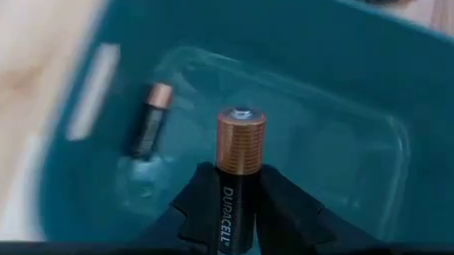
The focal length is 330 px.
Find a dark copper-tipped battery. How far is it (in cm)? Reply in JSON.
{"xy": [241, 119], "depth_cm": 9.4}
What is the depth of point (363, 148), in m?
0.218
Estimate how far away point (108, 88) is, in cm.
16.9
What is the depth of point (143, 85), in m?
0.209
